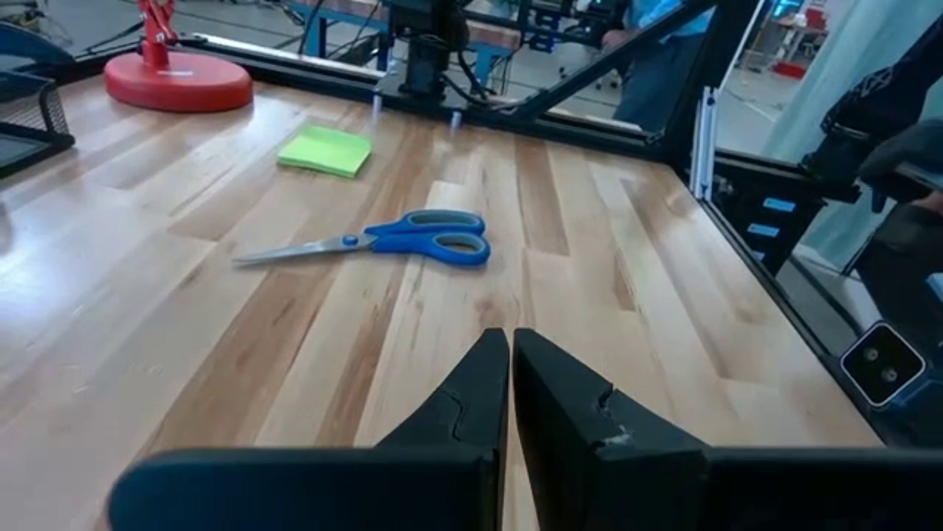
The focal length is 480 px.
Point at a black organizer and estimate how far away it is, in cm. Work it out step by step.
Position in the image: (34, 127)
Edges: (37, 77), (37, 161)
Span in the image = 161 - 77 = 84 px
True span ≈ 6.5 cm
Depth = focal length · true span / span in the image = 480 · 6.5 / 84 = 37.1 cm
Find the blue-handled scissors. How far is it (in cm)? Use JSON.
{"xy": [436, 235], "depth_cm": 37.8}
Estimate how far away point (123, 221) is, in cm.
33.6
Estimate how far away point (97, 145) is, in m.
0.418
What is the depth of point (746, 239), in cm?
71.6
